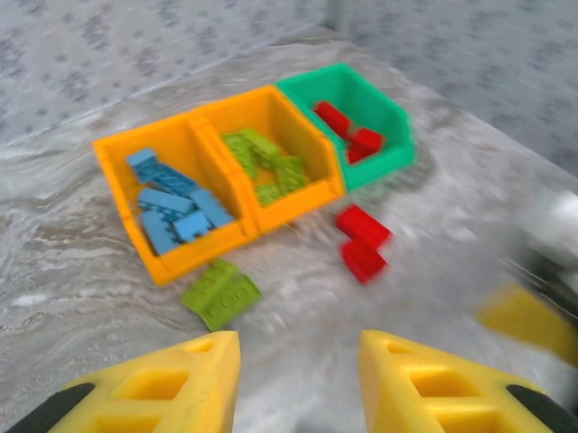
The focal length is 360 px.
Holding the lime green brick at pixel (239,146) in place, would the gripper need a rightward shift to come in line with it? (Y/N) Answer: N.
Considering only straight-line distance, is the orange container at pixel (173,137) within 200 mm of the gripper's fingertips? (Y/N) Answer: N.
If the light blue studded plastic brick at pixel (193,225) marks the destination, how far should the lime green brick at pixel (239,146) travel left/right, up/down and forward/back as the camera sees it? In mm, please. Roughly is fine. Answer: 31 mm to the left; 103 mm down; 107 mm back.
